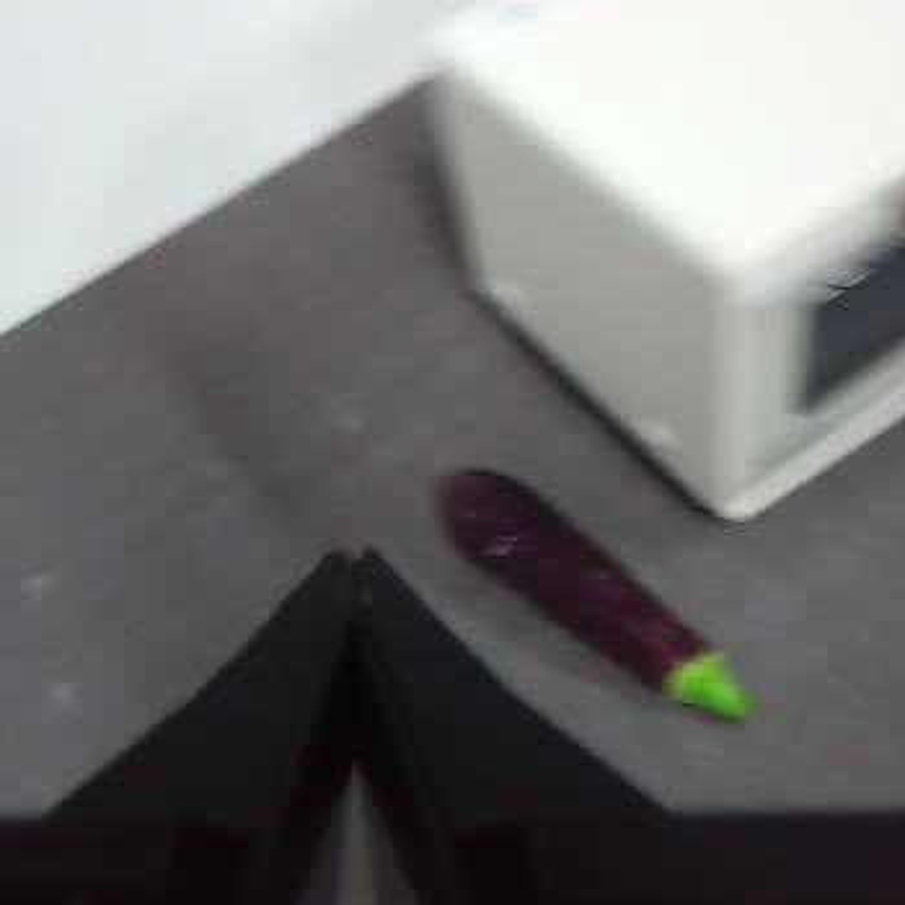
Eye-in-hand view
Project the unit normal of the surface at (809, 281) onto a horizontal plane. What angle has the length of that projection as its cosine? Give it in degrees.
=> 2°.
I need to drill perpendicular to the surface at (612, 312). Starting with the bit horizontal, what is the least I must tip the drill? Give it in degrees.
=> 1°.
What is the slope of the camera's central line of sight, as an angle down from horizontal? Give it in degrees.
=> 54°.
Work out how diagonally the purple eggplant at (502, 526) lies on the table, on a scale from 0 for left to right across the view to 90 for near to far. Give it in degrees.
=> 40°.
